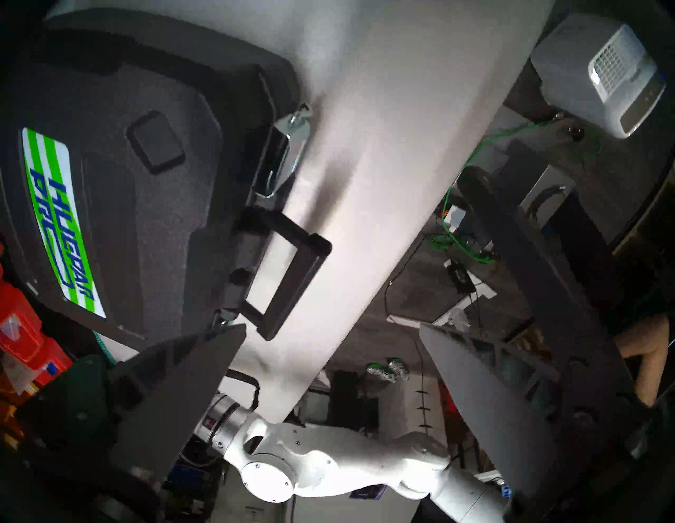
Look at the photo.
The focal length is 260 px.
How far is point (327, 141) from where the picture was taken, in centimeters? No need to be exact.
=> Estimated at 19cm.
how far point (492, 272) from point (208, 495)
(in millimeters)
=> Best guess: 4556mm.
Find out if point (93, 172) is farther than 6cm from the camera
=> Yes.
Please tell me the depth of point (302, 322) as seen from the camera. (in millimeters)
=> Its depth is about 348mm.
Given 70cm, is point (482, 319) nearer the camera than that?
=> No.
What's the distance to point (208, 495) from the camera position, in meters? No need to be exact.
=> Looks like 2.97m.
